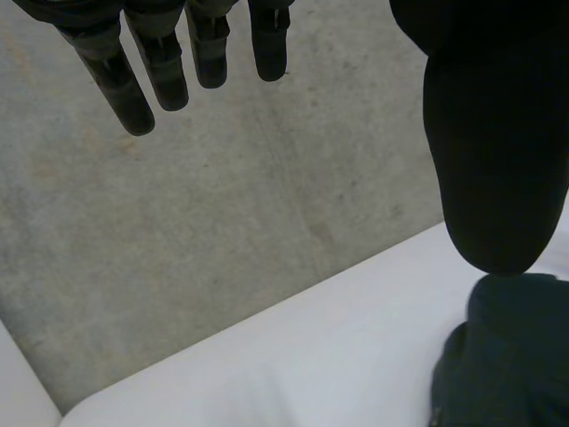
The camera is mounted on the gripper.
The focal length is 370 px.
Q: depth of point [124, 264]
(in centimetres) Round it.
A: 68
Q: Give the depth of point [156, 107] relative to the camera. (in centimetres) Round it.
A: 66
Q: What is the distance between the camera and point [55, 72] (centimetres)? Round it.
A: 61
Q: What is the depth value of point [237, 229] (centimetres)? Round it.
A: 73
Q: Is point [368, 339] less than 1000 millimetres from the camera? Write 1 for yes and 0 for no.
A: 1
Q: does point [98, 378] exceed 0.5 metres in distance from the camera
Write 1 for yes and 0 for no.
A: 1
